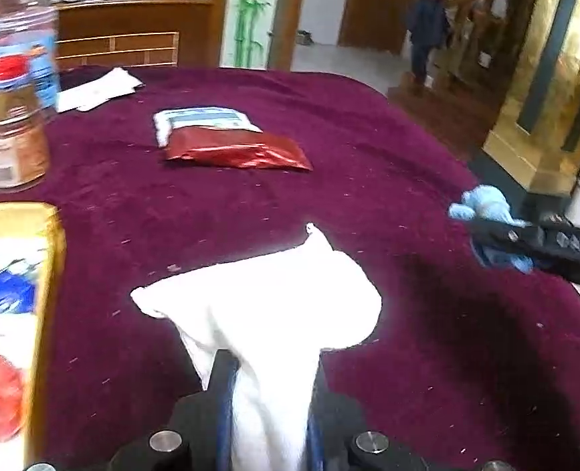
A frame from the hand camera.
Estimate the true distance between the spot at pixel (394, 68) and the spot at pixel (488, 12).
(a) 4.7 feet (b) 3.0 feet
a

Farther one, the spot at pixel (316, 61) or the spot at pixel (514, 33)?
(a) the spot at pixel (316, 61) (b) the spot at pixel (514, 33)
a

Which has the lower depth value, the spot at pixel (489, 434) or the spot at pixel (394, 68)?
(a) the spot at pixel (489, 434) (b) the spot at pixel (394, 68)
a

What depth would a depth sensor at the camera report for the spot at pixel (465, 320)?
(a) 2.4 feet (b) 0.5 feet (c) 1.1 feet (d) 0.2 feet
c

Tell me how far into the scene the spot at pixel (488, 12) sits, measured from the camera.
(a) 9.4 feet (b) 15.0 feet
a

